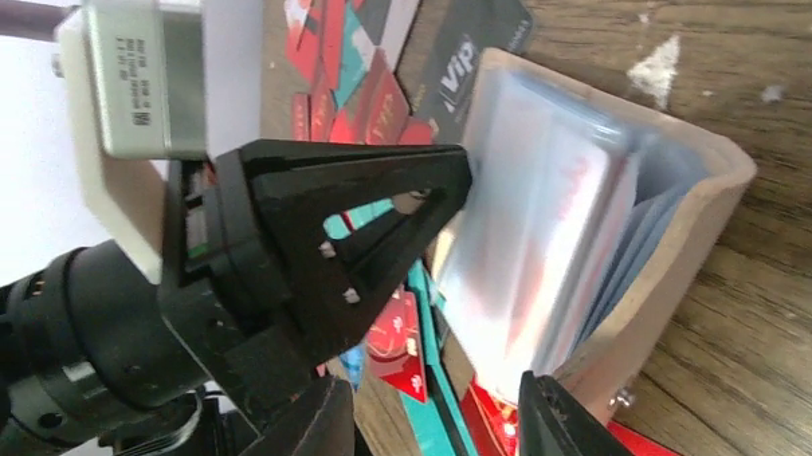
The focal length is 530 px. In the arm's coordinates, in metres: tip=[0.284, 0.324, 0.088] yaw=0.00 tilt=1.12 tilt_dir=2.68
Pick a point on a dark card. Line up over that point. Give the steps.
Dark card: pixel (485, 16)
Spot straight below the gripper: (695, 352)
Offset right in the picture ~ -0.085 m
Offset up in the picture ~ 0.108 m
Picture right, in the arm's axes = (cos(yaw), sin(yaw)) = (cos(0.00), sin(0.00)) = (1.000, 0.000)
Picture up, in the arm's axes = (-sin(yaw), cos(yaw)) = (0.000, 1.000)
Move = offset right * picture right + offset up * picture up = -0.085 * (1.000, 0.000) + 0.108 * (0.000, 1.000) = (-0.085, 0.108) m
Target = tip + move = (0.284, 0.324) + (-0.085, 0.108) = (0.199, 0.432) m
Length of the move = sqrt((-0.085)**2 + 0.108**2) = 0.137 m
Lined up to begin with (within 0.02 m)? 0.137 >= 0.02, so no
